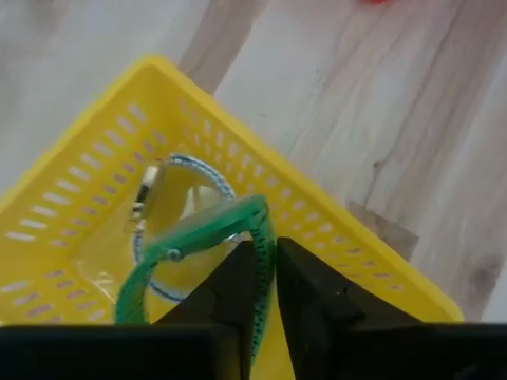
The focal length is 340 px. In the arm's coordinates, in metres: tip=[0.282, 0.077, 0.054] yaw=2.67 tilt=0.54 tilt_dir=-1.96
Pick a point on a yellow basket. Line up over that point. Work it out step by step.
Yellow basket: pixel (34, 232)
Where the gripper would land: (264, 255)
Gap right in the picture ≈ -0.098 m
Gap up in the picture ≈ 0.010 m
Picture right, in the arm's axes = (cos(yaw), sin(yaw)) = (cos(2.67), sin(2.67)) = (-0.891, 0.454)
Picture up, in the arm's axes = (-sin(yaw), cos(yaw)) = (-0.454, -0.891)
Move = gap right × picture right + gap up × picture up = -0.098 × (-0.891, 0.454) + 0.010 × (-0.454, -0.891) = (0.083, -0.053) m
Target = tip + move = (0.282, 0.077) + (0.083, -0.053) = (0.365, 0.024) m
Distance to move = √(0.083² + (-0.053)²) = 0.098 m
Lined up to begin with (within 0.02 m)? 0.098 ≥ 0.02, so no
